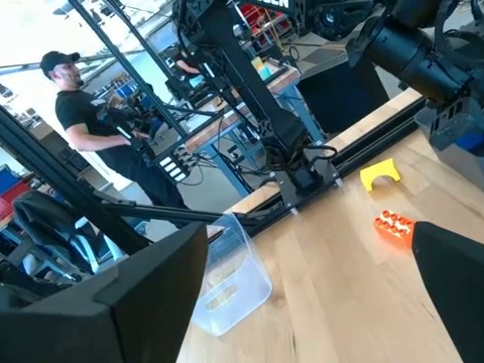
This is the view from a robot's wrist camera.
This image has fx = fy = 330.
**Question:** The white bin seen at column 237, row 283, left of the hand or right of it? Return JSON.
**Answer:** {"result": "left"}

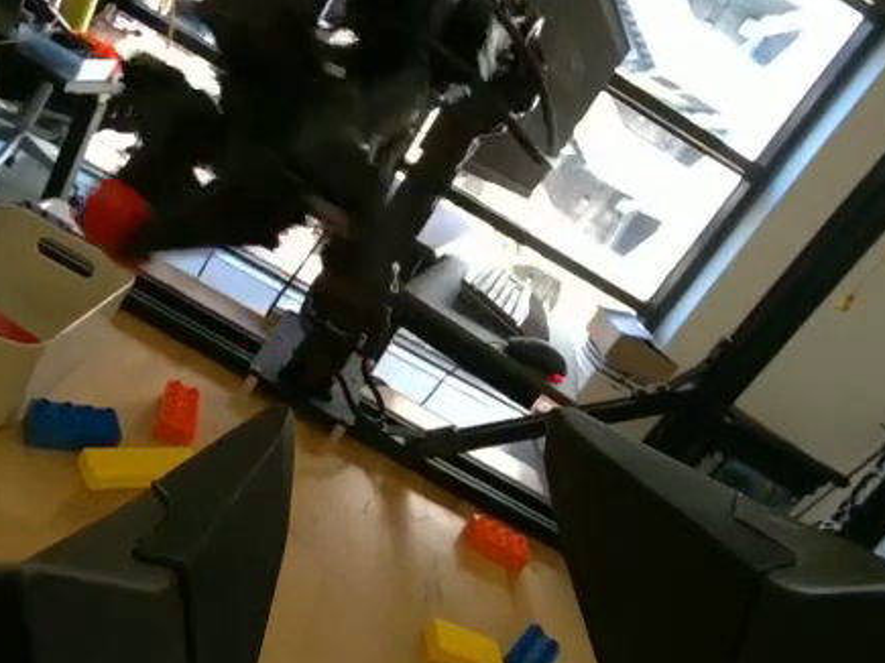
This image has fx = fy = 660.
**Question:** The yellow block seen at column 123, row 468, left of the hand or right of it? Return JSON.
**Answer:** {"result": "left"}

